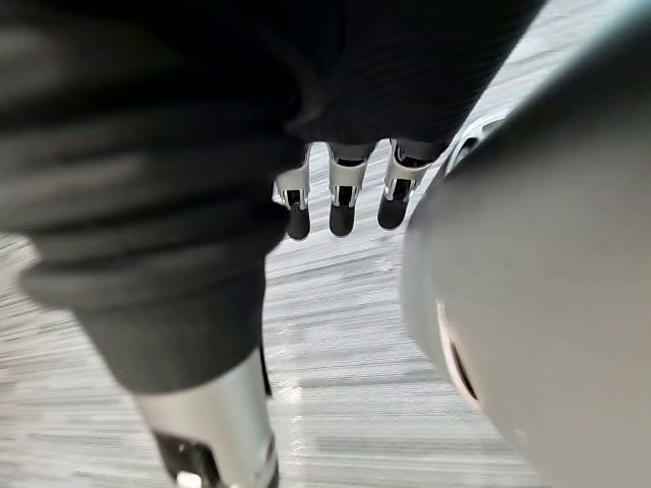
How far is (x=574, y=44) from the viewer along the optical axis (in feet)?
1.713

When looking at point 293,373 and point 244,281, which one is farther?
point 293,373

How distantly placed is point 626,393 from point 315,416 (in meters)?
0.631

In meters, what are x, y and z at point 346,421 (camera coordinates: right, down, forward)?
(0.056, 0.328, 0.611)

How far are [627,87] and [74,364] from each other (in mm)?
1305

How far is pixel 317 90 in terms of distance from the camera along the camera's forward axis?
2.45 inches

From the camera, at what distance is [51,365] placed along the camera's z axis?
1.034 metres

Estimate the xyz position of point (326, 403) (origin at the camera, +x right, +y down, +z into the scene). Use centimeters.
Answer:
(1.6, 30.2, 63.3)

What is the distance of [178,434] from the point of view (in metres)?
0.061

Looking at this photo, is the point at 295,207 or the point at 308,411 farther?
the point at 308,411

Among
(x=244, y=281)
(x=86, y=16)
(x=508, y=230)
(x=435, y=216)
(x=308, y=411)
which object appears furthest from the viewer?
(x=308, y=411)

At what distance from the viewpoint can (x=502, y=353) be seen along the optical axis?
13.2 centimetres

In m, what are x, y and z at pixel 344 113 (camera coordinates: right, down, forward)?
(0.007, -0.037, 0.079)

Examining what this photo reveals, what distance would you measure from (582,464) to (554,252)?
87 millimetres

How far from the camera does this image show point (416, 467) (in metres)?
0.548

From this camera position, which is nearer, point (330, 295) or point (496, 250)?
point (496, 250)

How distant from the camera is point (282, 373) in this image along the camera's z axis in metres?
0.682

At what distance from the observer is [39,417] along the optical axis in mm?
1030

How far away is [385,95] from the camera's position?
0.074 m

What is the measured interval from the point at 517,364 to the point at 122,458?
42.79 inches

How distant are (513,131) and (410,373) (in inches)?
21.51

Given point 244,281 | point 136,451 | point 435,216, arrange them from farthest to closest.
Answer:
point 136,451, point 435,216, point 244,281
